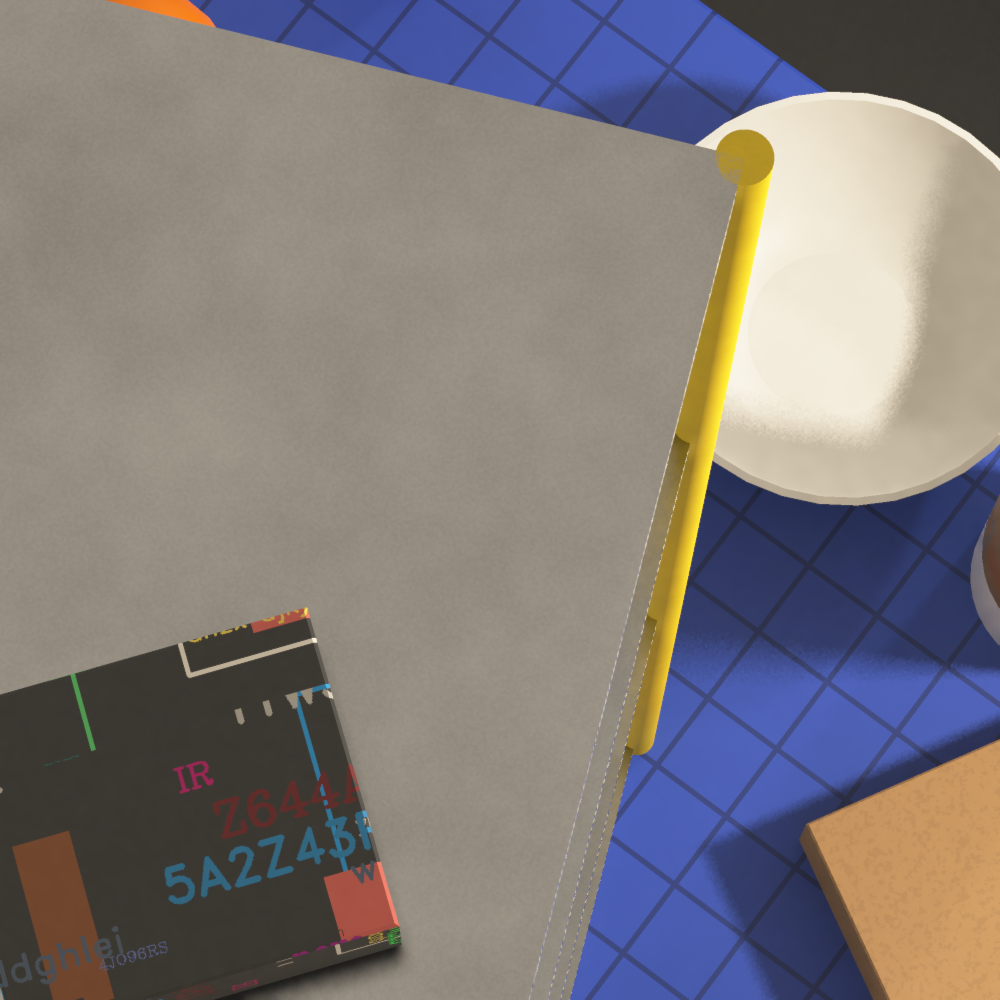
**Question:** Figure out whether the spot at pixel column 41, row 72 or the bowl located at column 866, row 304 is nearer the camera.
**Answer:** the spot at pixel column 41, row 72

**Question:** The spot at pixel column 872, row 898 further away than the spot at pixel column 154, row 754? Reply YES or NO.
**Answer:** YES

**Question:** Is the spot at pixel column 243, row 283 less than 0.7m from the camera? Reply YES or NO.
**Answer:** NO

